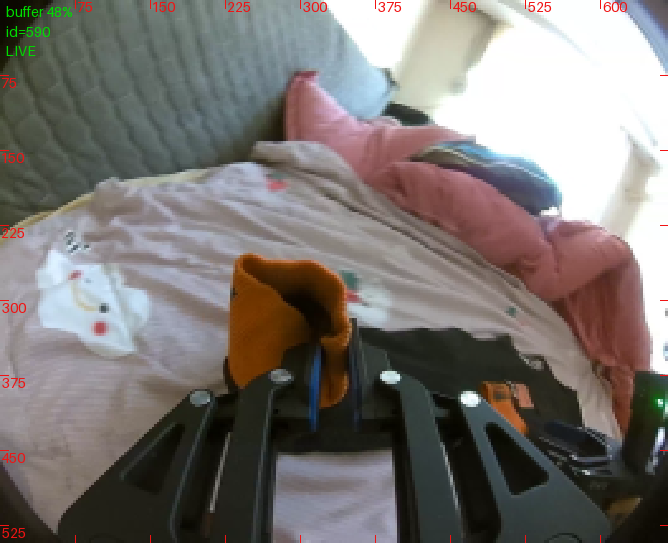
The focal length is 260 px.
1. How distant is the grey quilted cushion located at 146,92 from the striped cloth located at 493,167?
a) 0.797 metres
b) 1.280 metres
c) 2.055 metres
a
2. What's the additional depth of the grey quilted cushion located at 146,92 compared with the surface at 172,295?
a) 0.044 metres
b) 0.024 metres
a
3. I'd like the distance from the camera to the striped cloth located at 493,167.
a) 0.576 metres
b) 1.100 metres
a
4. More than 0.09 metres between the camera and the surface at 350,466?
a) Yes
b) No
a
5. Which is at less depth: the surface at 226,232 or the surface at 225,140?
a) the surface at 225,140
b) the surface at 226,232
b
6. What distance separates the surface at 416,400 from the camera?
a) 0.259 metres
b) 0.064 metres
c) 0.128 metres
b
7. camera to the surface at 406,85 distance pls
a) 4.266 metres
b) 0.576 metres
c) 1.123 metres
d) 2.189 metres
d
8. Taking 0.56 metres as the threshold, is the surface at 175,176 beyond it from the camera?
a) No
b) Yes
a
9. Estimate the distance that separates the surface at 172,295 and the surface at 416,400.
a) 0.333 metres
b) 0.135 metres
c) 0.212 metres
c
